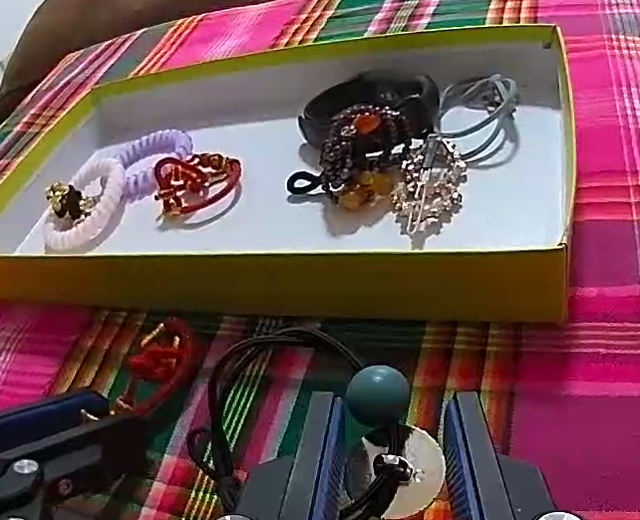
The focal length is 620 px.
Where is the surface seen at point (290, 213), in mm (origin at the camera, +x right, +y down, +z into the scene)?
(-12, -19, 257)

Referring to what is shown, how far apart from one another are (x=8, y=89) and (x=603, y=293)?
1005mm

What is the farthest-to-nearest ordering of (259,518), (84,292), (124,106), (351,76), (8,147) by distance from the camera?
(8,147)
(124,106)
(351,76)
(84,292)
(259,518)

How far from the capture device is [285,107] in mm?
324

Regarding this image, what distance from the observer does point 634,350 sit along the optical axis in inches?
6.54

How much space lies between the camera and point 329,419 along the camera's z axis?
11.1 cm

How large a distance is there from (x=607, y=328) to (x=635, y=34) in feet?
0.68

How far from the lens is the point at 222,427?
19.2 centimetres

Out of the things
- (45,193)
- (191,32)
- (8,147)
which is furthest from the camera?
(191,32)

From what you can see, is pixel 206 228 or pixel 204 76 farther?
pixel 204 76

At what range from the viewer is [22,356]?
0.810 ft

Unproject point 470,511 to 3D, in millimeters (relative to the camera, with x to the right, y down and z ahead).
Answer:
(21, 36, 81)

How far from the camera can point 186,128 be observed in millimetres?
344

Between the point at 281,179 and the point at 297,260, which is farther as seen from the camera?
the point at 281,179

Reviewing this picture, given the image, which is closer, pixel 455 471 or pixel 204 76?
pixel 455 471

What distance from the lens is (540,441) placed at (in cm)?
15.7

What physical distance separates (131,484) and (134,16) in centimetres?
78.1

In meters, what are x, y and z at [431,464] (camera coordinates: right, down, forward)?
(0.022, 0.042, 0.121)

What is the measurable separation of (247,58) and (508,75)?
0.458ft

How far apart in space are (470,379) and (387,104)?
15.6 cm

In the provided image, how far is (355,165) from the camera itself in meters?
0.24

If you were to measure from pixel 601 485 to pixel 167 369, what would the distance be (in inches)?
5.85

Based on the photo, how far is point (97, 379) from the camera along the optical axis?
225mm
